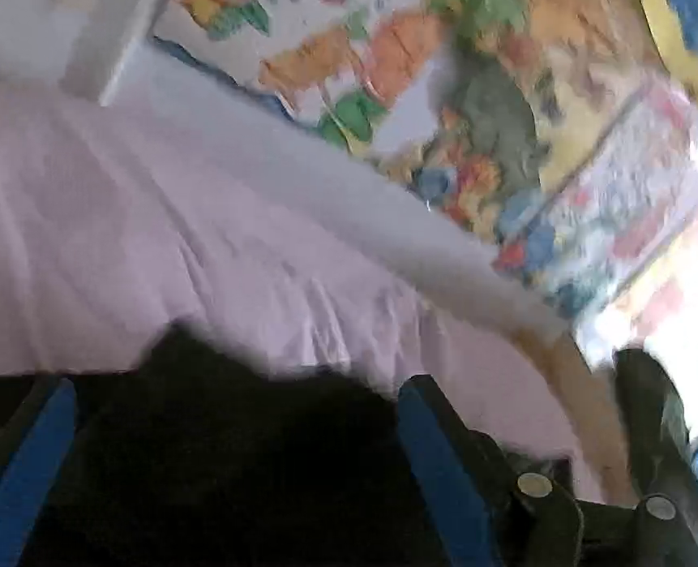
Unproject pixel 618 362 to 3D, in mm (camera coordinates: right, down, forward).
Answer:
(485, 142, 783)

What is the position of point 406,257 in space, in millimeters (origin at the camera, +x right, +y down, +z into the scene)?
(79, -34, 678)

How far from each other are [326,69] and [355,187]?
0.515ft

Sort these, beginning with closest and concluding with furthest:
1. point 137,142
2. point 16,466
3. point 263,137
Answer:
1. point 16,466
2. point 137,142
3. point 263,137

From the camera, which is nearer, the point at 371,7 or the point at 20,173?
the point at 20,173

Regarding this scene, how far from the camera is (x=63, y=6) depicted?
1.186 feet

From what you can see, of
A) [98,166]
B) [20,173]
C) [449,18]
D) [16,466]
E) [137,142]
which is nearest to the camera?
[16,466]

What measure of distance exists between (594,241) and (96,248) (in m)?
0.715

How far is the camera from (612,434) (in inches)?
25.91

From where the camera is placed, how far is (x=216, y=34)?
415 mm

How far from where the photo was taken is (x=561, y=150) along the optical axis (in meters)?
0.597

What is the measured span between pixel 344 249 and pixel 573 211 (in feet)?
1.206

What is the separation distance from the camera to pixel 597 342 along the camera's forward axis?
878 mm

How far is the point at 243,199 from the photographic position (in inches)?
18.64

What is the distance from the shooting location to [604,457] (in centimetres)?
65.1

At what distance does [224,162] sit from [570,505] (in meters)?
0.483

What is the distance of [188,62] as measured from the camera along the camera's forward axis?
0.434m

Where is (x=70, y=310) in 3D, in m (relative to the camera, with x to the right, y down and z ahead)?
(-0.166, 0.018, 0.264)

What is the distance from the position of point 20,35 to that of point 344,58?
1.091 feet

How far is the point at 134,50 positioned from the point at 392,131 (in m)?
0.291

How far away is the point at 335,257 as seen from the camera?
0.539m

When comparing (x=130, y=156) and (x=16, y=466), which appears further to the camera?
(x=130, y=156)

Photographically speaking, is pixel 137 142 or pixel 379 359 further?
pixel 379 359
